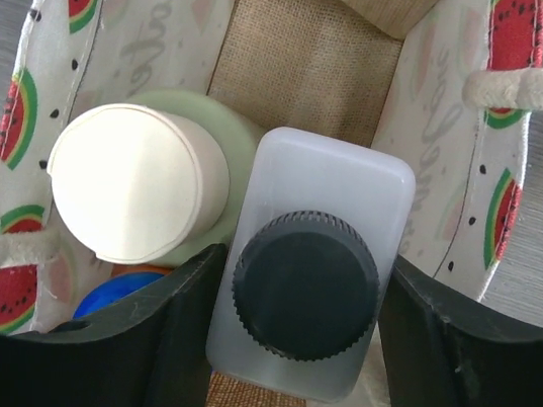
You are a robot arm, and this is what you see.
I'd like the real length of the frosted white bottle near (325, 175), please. 7.2 cm
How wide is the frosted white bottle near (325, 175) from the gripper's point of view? 4.4 cm
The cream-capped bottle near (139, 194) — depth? 11.3 cm
